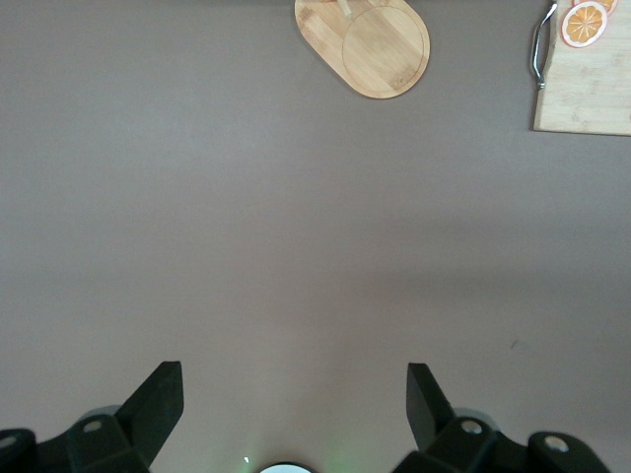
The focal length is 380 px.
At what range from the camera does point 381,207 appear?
0.612 m

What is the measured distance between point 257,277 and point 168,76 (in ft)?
1.135

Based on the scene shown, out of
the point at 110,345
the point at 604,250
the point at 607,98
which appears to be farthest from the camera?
the point at 110,345

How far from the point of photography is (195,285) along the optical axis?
0.646 m

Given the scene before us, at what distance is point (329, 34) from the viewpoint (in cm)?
56.2

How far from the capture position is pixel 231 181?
2.011ft

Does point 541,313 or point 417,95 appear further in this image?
point 541,313

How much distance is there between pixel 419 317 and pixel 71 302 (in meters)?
0.601

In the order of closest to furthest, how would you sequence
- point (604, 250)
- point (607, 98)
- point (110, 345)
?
point (607, 98) → point (604, 250) → point (110, 345)

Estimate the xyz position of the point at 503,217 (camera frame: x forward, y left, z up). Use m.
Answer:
(0.608, -0.295, 0.037)

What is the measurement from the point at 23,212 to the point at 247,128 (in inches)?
15.99

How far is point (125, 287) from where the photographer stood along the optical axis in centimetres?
65.1

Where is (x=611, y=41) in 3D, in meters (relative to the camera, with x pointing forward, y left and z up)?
(0.543, -0.419, 0.284)

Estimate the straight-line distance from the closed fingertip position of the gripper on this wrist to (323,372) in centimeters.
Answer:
53.0

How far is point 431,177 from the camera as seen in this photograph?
601 millimetres

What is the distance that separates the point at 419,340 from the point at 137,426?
1.939ft

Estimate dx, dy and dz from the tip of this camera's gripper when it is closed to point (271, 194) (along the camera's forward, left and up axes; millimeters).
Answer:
(450, 65, 136)

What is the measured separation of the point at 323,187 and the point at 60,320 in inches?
20.37

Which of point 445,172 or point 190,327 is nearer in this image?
point 445,172

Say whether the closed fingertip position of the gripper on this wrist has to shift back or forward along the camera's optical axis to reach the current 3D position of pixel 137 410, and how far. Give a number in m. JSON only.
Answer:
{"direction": "back", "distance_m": 0.049}

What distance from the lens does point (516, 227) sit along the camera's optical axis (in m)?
0.610

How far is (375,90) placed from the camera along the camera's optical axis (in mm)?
573

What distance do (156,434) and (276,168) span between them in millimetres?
510

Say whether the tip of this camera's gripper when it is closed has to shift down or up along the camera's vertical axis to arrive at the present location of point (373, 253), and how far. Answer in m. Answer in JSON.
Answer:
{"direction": "up", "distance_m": 0.041}

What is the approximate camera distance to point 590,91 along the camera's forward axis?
1.827ft

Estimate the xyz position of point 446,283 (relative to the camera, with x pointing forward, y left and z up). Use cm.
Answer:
(63.1, -21.1, -7.1)

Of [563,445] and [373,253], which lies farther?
[373,253]
